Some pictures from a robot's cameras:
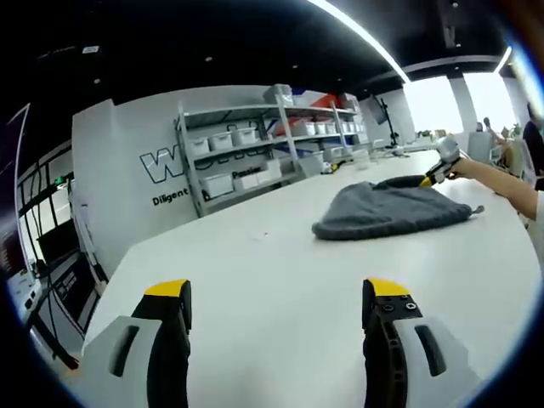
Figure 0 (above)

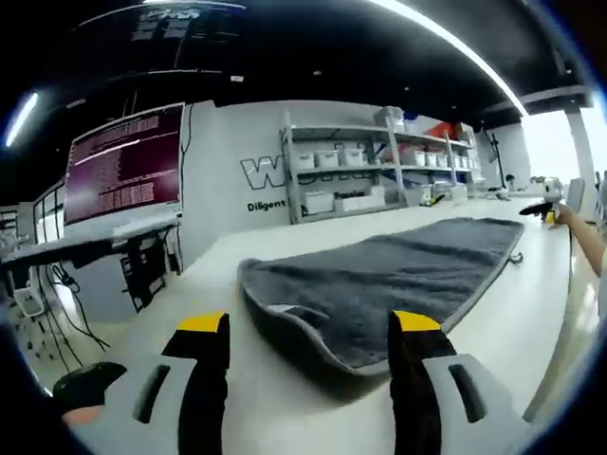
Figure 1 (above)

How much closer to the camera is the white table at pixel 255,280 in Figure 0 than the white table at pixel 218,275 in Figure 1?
11 cm

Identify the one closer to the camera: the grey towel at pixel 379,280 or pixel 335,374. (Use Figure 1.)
Pixel 335,374

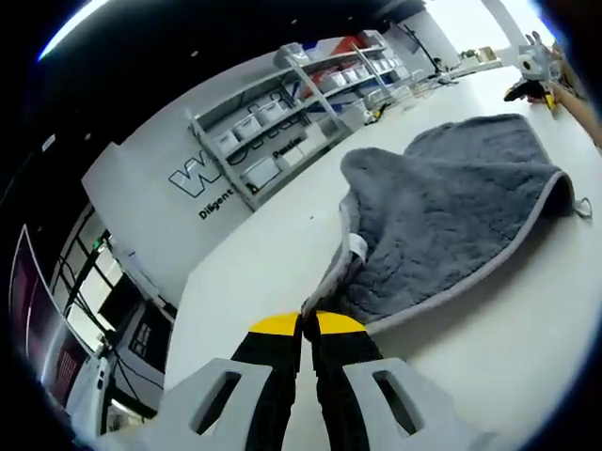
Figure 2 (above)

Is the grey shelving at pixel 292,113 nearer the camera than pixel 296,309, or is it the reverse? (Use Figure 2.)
Pixel 296,309

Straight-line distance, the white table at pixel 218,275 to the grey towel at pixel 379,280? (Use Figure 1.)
30 cm

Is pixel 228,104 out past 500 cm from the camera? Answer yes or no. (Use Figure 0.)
No

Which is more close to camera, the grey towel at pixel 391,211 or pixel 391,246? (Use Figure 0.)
Pixel 391,246

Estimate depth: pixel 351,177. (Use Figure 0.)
93 cm

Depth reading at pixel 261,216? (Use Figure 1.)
279 cm

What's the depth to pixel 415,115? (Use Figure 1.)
344 cm

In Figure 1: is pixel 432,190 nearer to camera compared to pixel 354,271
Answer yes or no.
No

